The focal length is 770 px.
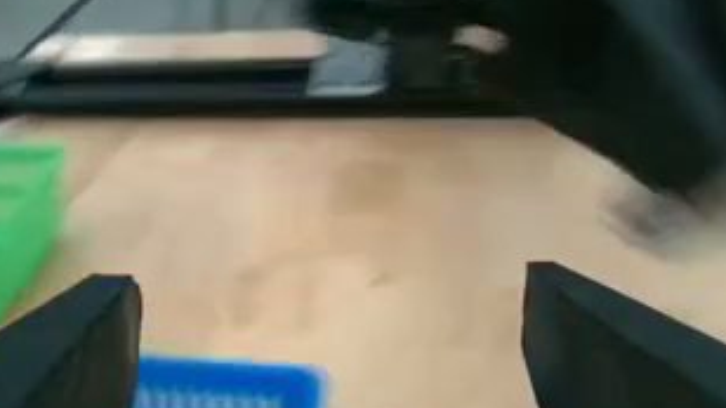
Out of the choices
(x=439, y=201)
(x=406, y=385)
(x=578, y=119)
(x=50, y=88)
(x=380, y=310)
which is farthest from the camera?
(x=50, y=88)

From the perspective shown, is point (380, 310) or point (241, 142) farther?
point (241, 142)

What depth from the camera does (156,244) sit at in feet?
1.502

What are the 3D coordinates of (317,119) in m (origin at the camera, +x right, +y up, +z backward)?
(-0.036, 0.065, -0.581)

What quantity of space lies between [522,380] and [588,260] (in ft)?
0.333

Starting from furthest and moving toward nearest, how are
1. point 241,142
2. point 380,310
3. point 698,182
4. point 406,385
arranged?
point 241,142, point 380,310, point 406,385, point 698,182

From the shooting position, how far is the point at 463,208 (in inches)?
19.04

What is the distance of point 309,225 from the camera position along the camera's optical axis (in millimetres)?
472

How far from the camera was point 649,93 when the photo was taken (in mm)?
172

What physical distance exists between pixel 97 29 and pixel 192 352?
2.873m

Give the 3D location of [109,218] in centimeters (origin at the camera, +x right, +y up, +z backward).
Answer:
(-16.5, -0.9, -48.0)

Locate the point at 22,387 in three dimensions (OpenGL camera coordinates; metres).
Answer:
(-0.030, -0.016, -0.066)

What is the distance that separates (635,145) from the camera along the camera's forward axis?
0.579 ft

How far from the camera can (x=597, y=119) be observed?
18.4 centimetres

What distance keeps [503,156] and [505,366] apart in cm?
19.0

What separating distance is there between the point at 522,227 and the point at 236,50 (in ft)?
1.065

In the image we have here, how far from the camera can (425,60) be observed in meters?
0.577

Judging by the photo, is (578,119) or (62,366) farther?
(578,119)

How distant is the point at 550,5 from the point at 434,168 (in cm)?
33.4

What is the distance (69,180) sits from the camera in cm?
51.9

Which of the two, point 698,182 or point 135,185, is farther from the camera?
point 135,185

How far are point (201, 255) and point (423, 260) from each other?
5.05 inches

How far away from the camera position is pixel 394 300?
41.4 centimetres
